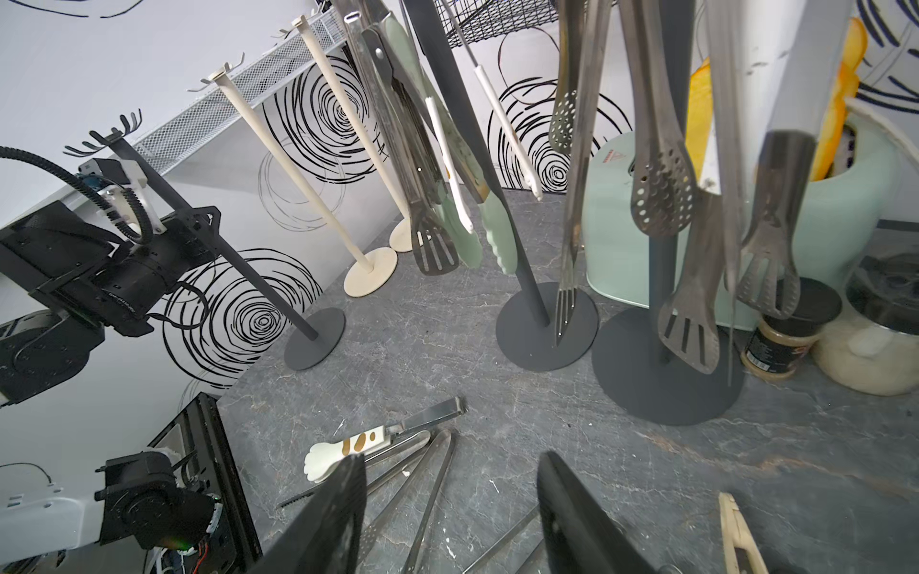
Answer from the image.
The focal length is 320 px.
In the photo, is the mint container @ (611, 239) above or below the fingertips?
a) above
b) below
a)
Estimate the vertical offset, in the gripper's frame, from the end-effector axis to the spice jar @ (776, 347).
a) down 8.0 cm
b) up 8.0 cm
a)
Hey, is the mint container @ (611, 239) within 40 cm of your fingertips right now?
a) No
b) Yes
b)
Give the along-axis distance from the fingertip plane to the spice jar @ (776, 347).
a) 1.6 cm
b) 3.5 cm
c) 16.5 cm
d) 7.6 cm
c)
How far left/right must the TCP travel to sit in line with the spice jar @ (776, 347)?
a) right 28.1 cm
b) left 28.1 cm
a)
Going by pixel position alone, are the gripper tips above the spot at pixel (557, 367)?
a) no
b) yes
a)
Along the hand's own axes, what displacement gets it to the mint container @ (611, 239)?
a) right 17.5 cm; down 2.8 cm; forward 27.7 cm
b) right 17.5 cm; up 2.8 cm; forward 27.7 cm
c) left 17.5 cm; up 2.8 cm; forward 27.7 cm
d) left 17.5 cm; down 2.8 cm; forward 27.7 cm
a)
